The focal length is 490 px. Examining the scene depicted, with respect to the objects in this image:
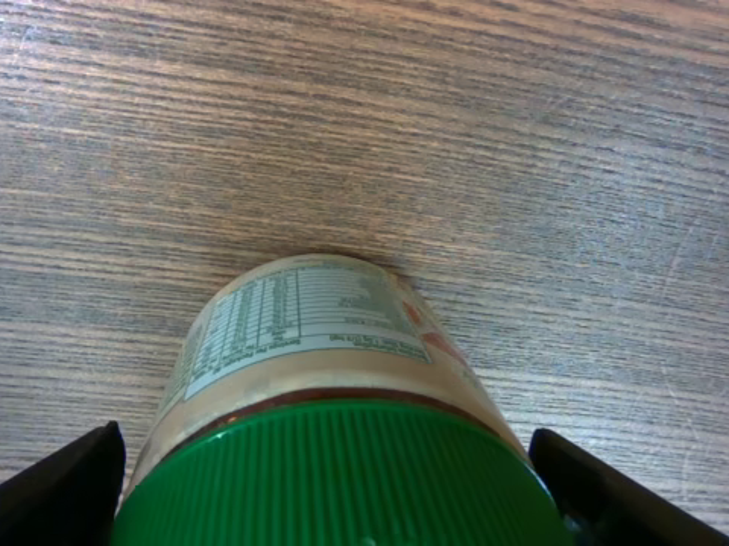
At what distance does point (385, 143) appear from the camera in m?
0.113

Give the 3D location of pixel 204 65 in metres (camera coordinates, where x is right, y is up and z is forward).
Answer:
(-0.034, 0.044, 0.101)

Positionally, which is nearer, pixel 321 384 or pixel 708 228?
pixel 321 384

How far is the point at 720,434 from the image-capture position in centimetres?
16.0

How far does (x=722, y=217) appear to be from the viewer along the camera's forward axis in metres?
0.132

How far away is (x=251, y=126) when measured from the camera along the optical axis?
0.107 metres

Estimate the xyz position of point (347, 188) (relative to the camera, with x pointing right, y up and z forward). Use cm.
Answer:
(-0.4, 2.0, 11.5)

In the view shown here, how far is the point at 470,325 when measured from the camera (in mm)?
133

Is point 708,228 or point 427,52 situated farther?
point 708,228

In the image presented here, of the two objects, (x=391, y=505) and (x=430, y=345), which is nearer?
(x=391, y=505)

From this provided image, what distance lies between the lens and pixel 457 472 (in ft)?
0.202

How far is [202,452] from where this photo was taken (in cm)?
6.2

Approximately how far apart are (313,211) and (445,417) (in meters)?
0.063

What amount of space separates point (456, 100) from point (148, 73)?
0.067 m

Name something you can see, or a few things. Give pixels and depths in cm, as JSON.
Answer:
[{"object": "worktop", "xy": [527, 138], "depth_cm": 11.8}, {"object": "green lid", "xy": [345, 457], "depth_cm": 5.9}]

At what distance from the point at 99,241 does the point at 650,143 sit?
13.3 centimetres

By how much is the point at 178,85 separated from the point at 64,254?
48mm

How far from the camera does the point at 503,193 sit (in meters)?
0.121
